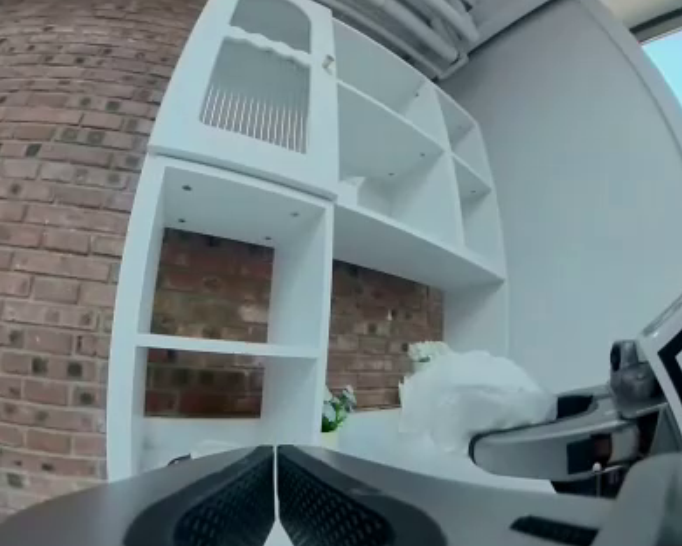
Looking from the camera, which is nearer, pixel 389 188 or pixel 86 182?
pixel 86 182

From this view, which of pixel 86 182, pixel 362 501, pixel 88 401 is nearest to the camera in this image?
pixel 362 501

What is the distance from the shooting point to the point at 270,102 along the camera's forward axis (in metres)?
0.420

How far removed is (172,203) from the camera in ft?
1.267

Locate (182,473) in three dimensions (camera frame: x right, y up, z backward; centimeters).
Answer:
(-5.0, -6.7, -6.1)

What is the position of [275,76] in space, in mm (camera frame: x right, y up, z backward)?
(-102, 373, -442)

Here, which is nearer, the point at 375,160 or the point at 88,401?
the point at 88,401

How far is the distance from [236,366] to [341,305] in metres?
0.367

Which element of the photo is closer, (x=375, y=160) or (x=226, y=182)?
(x=226, y=182)

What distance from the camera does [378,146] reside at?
2.447ft

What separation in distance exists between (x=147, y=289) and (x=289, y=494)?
0.346 meters

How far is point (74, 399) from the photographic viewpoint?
33.1 centimetres

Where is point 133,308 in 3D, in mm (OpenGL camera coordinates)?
(-234, -34, -239)

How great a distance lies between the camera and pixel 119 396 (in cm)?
20.6

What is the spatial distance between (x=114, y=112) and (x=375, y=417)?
1.109 m

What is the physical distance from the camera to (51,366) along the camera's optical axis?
0.317m

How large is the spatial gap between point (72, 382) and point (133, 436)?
321mm

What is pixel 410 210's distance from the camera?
823mm

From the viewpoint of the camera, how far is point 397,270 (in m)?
0.815

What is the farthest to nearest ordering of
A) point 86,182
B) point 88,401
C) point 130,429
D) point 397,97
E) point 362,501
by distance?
1. point 397,97
2. point 86,182
3. point 88,401
4. point 130,429
5. point 362,501

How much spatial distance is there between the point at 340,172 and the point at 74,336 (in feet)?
2.686

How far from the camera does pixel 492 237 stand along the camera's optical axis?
2.911 feet

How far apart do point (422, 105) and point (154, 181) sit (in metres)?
0.870
